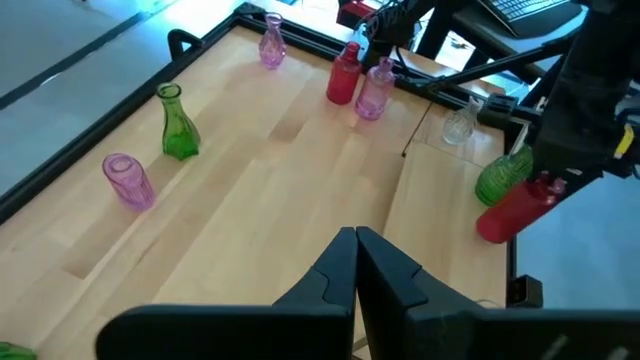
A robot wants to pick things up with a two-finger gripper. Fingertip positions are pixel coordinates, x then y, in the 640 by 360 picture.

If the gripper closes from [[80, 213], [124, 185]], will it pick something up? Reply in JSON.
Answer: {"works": false, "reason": "finger_hits_object"}

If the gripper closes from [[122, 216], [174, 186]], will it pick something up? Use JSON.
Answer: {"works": false, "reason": "misses"}

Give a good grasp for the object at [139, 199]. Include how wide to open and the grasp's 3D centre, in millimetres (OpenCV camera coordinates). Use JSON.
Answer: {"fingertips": [[108, 193], [145, 165]], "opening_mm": 64, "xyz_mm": [-283, -6, 468]}

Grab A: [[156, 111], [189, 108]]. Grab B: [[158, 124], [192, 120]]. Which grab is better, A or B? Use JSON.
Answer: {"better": "A", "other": "misses"}

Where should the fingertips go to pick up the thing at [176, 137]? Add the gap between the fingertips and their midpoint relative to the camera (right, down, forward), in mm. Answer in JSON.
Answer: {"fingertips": [[156, 119], [184, 90]], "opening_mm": 74, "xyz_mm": [-237, -123, 503]}

